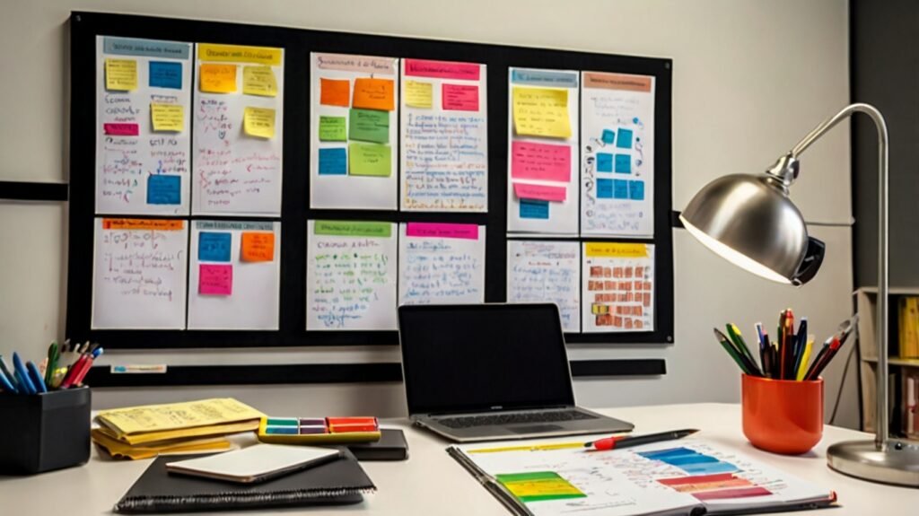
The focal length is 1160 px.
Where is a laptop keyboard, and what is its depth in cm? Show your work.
Location: (513, 418)
Endpoints: (438, 422), (595, 415)
Apparent size = √((595 − 438)² + (422 − 415)²) = 157 px
True size ≈ 20.1 cm
Distance from the camera = focal length × true size ÷ apparent size = 1160 × 20.1 ÷ 157 = 148.5 cm
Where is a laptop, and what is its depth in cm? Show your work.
Location: (491, 372)
Endpoints: (398, 338), (630, 424)
Apparent size = √((630 − 398)² + (424 − 338)²) = 247 px
True size ≈ 33.6 cm
Distance from the camera = focal length × true size ÷ apparent size = 1160 × 33.6 ÷ 247 = 157.8 cm
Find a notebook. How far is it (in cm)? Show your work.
Location: (246, 494)
Endpoints: (116, 504), (371, 482)
Apparent size = √((371 − 116)² + (504 − 482)²) = 256 px
True size ≈ 24.5 cm
Distance from the camera = focal length × true size ÷ apparent size = 1160 × 24.5 ÷ 256 = 111.0 cm
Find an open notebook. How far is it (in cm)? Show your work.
Location: (635, 480)
Endpoints: (448, 450), (834, 494)
Apparent size = √((834 − 448)² + (494 − 450)²) = 388 px
True size ≈ 39.6 cm
Distance from the camera = focal length × true size ÷ apparent size = 1160 × 39.6 ÷ 388 = 118.4 cm
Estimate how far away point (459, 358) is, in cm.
156.8
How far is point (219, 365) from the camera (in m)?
1.629
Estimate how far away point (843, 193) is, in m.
1.937
